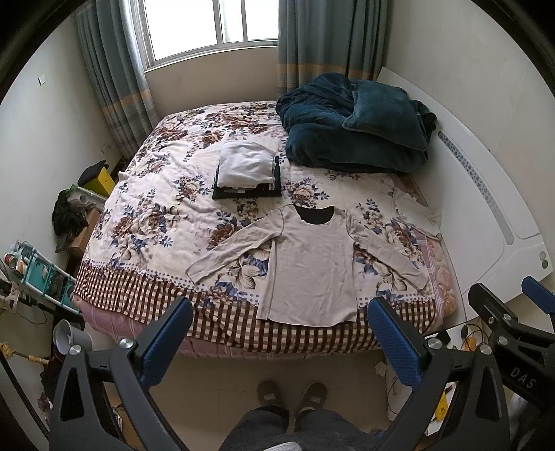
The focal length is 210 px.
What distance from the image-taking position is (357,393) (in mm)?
989

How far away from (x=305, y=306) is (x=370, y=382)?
984 mm

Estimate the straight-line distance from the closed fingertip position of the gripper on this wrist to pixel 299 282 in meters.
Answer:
0.54

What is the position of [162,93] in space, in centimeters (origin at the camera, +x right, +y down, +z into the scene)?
(-125.5, -151.8, 165.4)

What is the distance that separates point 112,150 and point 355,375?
10.846 ft

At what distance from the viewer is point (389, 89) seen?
0.82 metres

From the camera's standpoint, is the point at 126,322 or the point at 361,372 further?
the point at 361,372

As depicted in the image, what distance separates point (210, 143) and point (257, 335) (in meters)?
1.20

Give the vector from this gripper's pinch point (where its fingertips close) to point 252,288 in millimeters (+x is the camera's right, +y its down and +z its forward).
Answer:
(-83, 139, 515)

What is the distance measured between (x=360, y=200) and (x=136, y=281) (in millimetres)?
948

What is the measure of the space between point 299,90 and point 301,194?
0.87 m

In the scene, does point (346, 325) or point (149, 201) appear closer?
point (346, 325)

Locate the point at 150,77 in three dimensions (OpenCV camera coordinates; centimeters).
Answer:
(-136.4, -166.4, 147.5)

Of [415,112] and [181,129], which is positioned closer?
[415,112]

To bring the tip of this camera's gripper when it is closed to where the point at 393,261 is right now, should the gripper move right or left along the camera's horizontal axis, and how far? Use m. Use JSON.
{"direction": "right", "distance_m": 0.414}

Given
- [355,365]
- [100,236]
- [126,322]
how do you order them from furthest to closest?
[355,365] > [100,236] > [126,322]

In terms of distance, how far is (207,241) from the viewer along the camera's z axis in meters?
0.75

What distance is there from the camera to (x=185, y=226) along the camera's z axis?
0.79 metres

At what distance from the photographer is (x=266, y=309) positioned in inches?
23.83

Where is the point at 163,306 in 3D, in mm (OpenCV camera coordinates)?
(-384, 243, 603)

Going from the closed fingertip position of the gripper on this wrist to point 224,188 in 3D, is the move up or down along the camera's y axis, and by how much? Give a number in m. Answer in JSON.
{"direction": "up", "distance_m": 0.226}

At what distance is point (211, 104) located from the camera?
180.8cm

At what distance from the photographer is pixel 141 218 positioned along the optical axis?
0.81m

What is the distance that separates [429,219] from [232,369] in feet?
4.56

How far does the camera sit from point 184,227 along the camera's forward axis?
78.3 centimetres

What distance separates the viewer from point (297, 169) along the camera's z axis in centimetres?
93.5

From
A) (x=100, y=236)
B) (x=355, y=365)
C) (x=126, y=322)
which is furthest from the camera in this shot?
(x=355, y=365)
